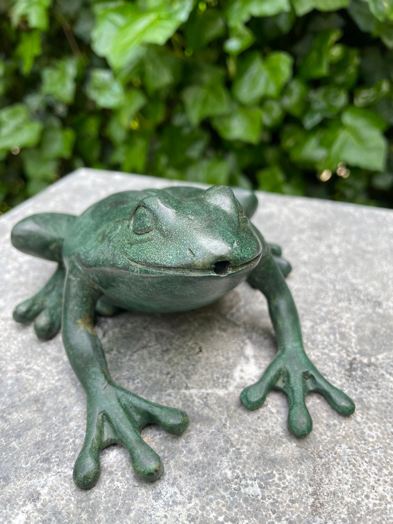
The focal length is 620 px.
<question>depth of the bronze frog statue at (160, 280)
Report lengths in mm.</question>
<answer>327 mm.</answer>
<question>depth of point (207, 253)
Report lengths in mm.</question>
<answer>313 mm.</answer>
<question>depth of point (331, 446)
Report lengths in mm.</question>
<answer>344 mm.</answer>
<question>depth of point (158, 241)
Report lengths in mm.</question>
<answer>329 mm.</answer>
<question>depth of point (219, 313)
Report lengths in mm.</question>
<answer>432 mm.</answer>
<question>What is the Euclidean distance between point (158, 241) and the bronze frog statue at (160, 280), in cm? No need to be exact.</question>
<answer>2 cm.</answer>
